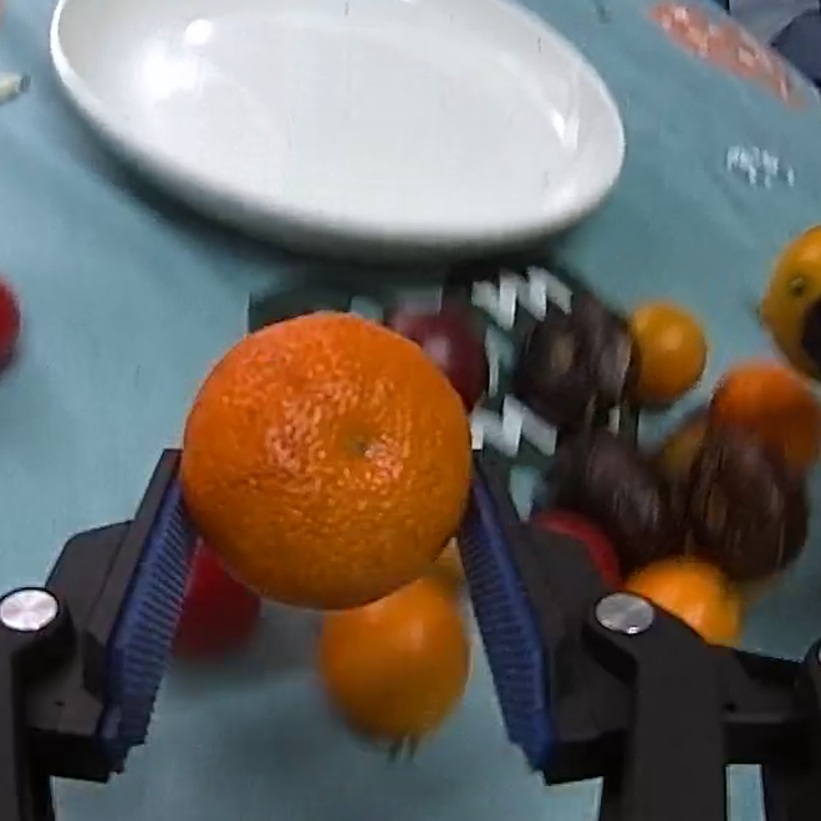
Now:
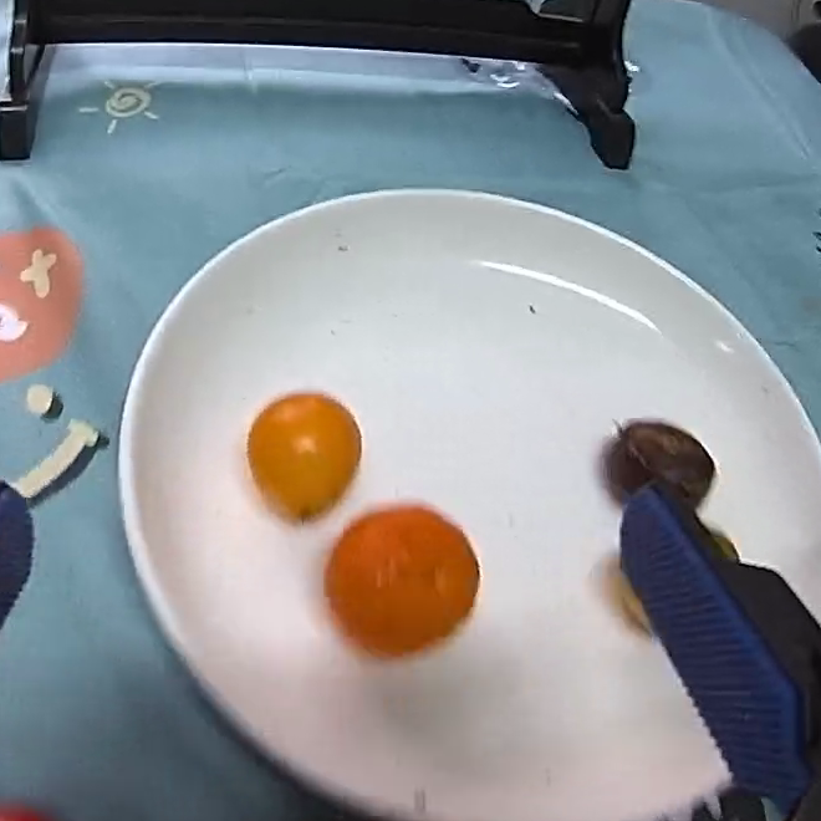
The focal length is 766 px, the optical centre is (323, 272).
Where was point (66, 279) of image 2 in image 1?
out of view
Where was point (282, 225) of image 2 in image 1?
out of view
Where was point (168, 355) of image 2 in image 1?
[78, 4]
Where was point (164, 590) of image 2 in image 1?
[93, 100]
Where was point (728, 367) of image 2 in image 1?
[508, 33]
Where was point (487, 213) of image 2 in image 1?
out of view
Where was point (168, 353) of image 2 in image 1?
[78, 3]
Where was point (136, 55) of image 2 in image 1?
out of view
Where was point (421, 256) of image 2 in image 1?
out of view
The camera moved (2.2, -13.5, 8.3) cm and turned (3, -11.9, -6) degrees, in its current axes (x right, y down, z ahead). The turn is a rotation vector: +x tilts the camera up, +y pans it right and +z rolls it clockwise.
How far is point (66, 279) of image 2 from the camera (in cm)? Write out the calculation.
In image 1: out of view, so can't triangulate
Estimated depth ~ 29.5 cm
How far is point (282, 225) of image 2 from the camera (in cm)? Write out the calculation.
In image 1: out of view, so can't triangulate
Estimated depth ~ 29.9 cm
